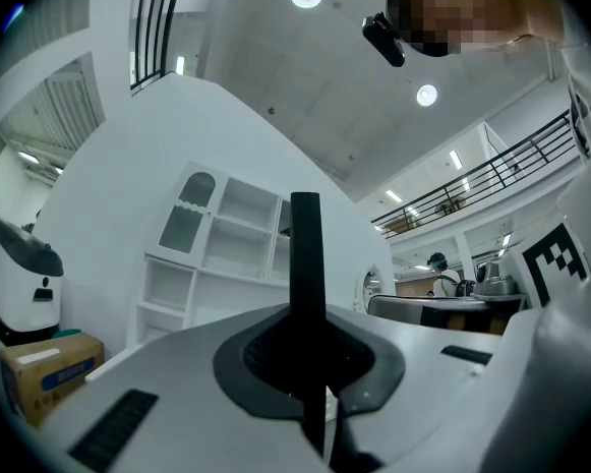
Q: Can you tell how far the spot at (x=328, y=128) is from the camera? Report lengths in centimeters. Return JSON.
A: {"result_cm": 389.2}
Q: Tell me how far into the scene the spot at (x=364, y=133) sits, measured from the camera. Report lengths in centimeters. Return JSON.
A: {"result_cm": 385.8}
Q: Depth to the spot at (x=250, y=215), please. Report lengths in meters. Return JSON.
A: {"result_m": 1.261}
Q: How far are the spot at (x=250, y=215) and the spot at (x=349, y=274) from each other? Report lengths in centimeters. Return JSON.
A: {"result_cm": 123.0}
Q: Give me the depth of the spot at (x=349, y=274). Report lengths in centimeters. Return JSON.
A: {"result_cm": 166.1}
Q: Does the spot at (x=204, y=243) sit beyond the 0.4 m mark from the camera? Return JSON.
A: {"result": true}
